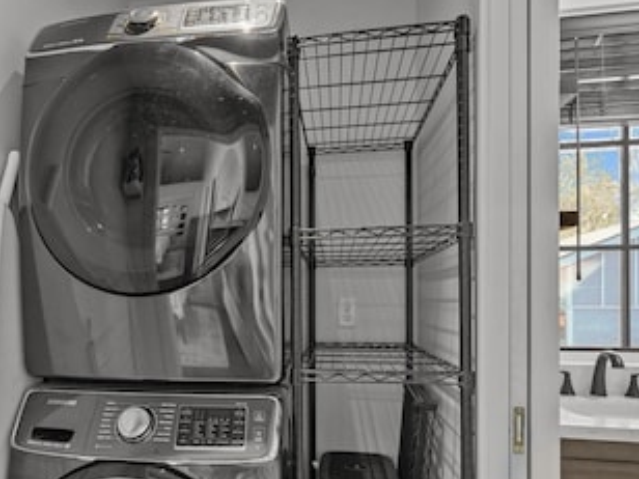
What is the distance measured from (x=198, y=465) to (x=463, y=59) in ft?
3.99

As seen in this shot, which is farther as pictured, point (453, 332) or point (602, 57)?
point (602, 57)

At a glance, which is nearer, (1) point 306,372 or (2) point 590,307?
(1) point 306,372

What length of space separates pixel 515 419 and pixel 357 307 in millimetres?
1050

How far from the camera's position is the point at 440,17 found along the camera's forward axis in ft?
6.55

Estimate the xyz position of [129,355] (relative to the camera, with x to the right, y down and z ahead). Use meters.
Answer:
(-0.50, 0.31, 1.40)

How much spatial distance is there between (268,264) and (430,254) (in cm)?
79

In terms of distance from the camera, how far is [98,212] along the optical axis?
1421mm

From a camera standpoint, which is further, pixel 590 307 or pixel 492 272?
pixel 590 307

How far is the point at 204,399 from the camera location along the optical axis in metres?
1.38

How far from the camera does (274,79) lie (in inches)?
57.2

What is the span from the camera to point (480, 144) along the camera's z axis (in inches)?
58.4

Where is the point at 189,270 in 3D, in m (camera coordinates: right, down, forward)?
(-0.34, 0.08, 1.40)

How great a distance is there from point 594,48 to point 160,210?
1.90 m

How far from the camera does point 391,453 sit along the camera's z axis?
234 centimetres

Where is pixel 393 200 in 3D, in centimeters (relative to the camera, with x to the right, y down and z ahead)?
(28, -15, 246)

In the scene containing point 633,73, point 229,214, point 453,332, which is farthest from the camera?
point 633,73

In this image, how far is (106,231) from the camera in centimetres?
142

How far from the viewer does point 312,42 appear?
162cm

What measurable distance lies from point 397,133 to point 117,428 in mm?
1703

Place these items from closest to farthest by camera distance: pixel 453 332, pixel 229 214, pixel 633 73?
1. pixel 229 214
2. pixel 453 332
3. pixel 633 73

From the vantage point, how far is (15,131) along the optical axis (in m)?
1.55

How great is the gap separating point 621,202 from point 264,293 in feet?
6.43
